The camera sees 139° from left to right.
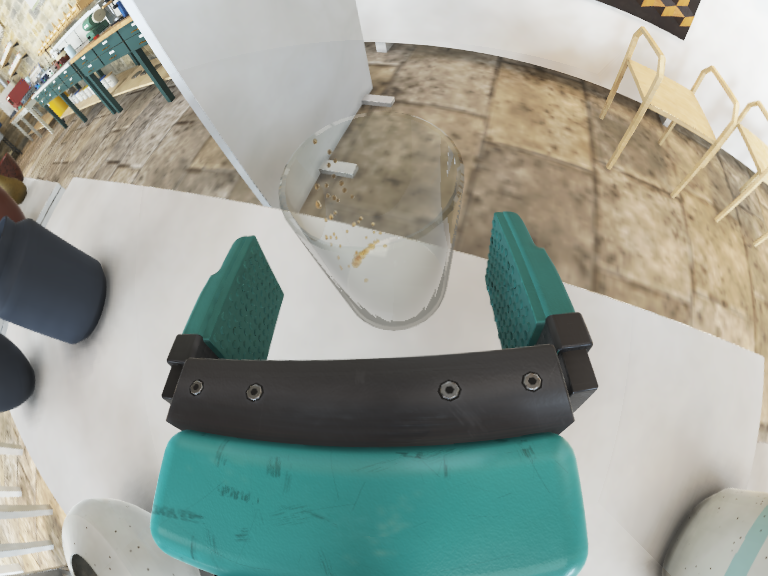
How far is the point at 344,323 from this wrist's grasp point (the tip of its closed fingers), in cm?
12.0

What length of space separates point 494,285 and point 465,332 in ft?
0.37

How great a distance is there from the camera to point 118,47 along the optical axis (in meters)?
1.26

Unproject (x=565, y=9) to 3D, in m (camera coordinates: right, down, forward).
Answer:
(0.894, -1.372, 0.939)

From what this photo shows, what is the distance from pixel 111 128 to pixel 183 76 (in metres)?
2.91

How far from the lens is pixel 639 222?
1046 millimetres

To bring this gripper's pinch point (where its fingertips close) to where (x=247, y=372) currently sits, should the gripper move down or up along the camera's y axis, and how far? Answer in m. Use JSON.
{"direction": "down", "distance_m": 0.033}

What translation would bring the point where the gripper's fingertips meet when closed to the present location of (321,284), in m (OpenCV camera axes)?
(-0.047, 0.010, 0.123)

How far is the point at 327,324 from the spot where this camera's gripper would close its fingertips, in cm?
12.5

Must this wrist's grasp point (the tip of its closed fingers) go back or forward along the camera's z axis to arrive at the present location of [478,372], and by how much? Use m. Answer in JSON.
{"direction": "back", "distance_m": 0.068}

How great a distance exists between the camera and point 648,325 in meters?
0.20

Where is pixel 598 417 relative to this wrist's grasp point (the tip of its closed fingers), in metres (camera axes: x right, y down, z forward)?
(0.167, 0.112, 0.058)

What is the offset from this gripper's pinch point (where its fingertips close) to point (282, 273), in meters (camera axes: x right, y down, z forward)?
(-0.084, 0.000, 0.132)

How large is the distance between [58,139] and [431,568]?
602.5 cm

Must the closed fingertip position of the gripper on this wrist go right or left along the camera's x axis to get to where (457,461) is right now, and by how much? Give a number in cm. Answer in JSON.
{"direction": "right", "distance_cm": 1.7}

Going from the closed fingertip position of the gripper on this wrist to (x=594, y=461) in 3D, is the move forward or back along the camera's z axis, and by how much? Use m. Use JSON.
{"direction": "forward", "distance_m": 0.046}

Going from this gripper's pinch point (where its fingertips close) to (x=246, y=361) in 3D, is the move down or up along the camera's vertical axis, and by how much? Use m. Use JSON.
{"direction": "down", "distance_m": 0.031}

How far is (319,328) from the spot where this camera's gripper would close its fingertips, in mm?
128

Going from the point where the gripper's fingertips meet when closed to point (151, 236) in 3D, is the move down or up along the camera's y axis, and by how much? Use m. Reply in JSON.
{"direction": "up", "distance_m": 0.049}

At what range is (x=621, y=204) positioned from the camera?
3.561ft
